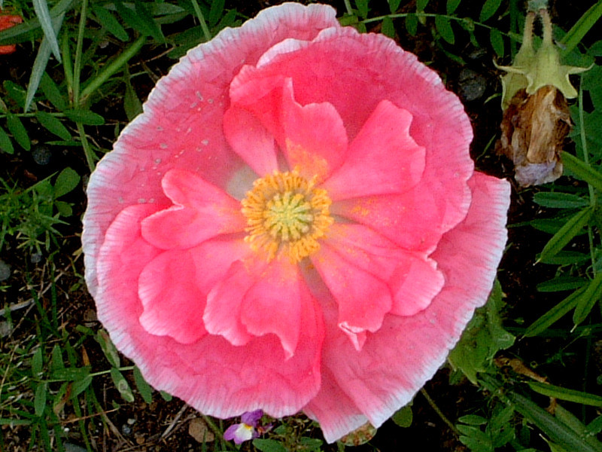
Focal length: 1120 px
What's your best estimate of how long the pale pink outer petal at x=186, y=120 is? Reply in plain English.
At its longest, the pale pink outer petal at x=186, y=120 measures roughly 0.061 meters.

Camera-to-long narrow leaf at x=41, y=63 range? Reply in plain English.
From where the picture was taken, the long narrow leaf at x=41, y=63 is about 0.233 meters away.

